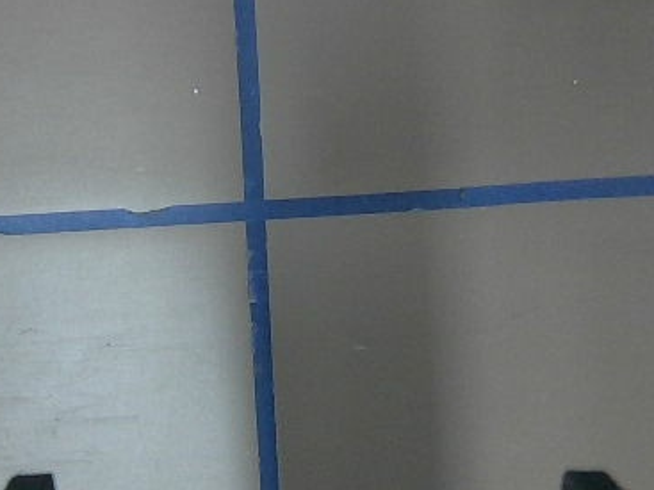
depth to the spot at (x=95, y=458) ... 0.418 meters
distance from camera to the spot at (x=49, y=223) ... 0.396 meters
est. distance the spot at (x=334, y=116) to the spot at (x=95, y=458) ... 0.211 meters
farthest of the spot at (x=334, y=116) and the spot at (x=603, y=478) ... The spot at (x=334, y=116)
camera range to the spot at (x=455, y=255) ... 0.417 meters
